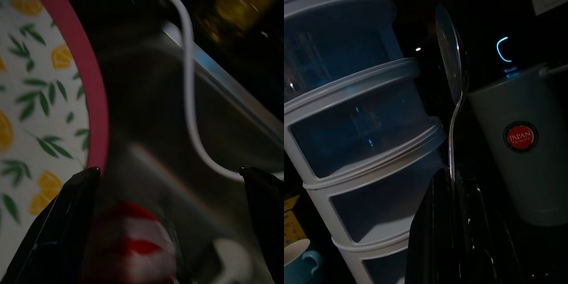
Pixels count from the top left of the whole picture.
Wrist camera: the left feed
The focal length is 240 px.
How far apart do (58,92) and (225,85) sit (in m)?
0.252

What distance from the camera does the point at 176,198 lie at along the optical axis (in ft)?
1.306

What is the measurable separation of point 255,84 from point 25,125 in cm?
30.3

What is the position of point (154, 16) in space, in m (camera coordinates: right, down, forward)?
(0.015, -0.152, 0.285)

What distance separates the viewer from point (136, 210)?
0.340 m

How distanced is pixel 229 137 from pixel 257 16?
0.173m

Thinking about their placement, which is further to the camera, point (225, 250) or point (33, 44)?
point (225, 250)

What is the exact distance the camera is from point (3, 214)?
0.113 m

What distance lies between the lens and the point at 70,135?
13.7cm

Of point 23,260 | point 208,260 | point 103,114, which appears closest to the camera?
point 23,260

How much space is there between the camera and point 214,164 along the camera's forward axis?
0.352 metres

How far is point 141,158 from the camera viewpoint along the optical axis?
0.394 metres

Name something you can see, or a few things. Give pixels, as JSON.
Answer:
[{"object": "red-and-white striped ball", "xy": [130, 248]}]

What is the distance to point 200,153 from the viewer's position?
36.3 cm

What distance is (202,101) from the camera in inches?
12.98

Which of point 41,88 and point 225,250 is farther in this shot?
point 225,250

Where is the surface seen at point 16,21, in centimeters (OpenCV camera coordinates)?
(-6.2, -6.0, 11.9)

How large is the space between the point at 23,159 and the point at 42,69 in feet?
0.157
